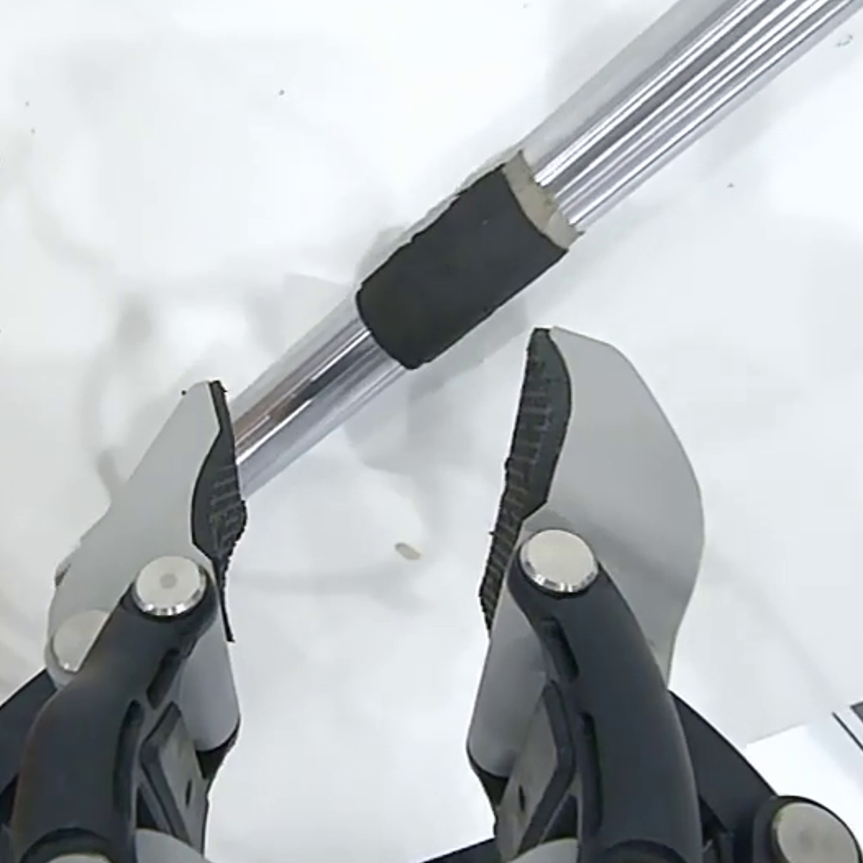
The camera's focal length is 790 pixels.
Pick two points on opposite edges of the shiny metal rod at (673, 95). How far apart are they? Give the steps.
True span ≈ 1.8 cm
Edge pixels: (632, 45), (705, 134)
Span in the image = sqrt((705 - 632)^2 + (134 - 45)^2) = 115 px
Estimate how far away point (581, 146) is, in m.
0.12
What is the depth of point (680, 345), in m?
0.14
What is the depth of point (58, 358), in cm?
16.6
